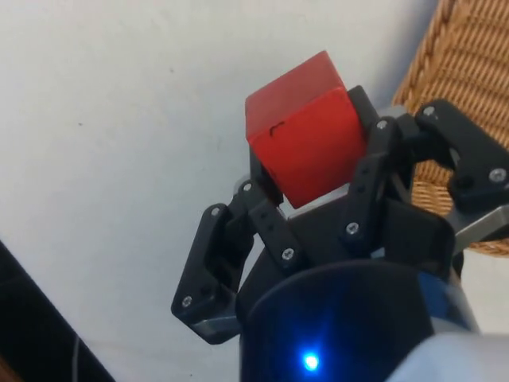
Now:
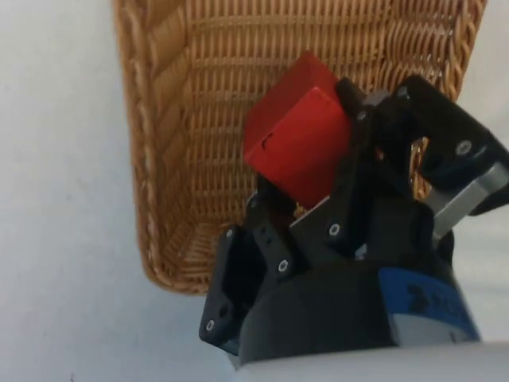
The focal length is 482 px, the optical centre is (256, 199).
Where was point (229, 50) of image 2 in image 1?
[483, 42]
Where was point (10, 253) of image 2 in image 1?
[230, 149]
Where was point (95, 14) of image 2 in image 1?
out of view
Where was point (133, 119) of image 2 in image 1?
[415, 67]
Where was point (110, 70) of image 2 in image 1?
[384, 31]
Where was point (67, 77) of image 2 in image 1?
[351, 26]
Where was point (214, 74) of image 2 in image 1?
[462, 56]
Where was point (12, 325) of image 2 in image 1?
[195, 209]
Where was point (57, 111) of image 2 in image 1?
[330, 50]
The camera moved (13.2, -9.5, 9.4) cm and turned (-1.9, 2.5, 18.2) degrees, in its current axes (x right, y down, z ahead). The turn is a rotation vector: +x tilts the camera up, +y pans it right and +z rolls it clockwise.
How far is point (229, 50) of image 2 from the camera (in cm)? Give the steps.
Match in image 1: (483, 42)
Lens distortion: small
With the camera's turn undone = (483, 42) rotated by (1.9, -2.5, -18.2) degrees = (399, -33)
Shift in x = 399 − 229 = 170 px
Pixels from centre = 399 − 256 = 143 px
Depth = (focal length × move right − pixels from centre × move ahead) ÷ shift = (482 × 13.2 − 143 × 9.4) ÷ 170 = (6362.4 − 1344.2) ÷ 170 = 5018.2 ÷ 170 = 29.5 cm
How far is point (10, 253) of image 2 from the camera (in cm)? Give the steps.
Match in image 1: (230, 149)
Lens distortion: small
With the camera's turn undone = (230, 149) rotated by (1.9, -2.5, -18.2) degrees = (192, 147)
Shift in x = 192 − 10 = 182 px
Pixels from centre = 192 − 256 = -64 px
Depth = (focal length × move right − pixels from centre × move ahead) ÷ shift = (482 × 13.2 − (-64) × 9.4) ÷ 182 = (6362.4 − (-601.6)) ÷ 182 = 6964 ÷ 182 = 38.3 cm
